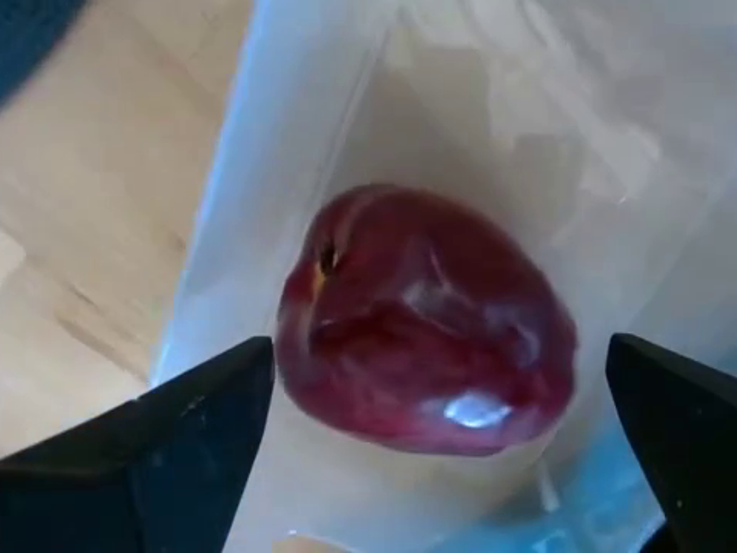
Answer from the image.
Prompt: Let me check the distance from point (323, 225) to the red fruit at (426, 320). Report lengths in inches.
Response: 1.4 in

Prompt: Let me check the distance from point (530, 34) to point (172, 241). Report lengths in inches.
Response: 5.6 in

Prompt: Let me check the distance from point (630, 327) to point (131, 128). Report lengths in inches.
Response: 7.5 in

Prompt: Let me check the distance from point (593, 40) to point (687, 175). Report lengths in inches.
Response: 2.1 in

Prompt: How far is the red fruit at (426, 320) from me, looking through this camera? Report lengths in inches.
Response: 4.3 in

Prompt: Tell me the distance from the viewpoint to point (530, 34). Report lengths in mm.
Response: 145 mm

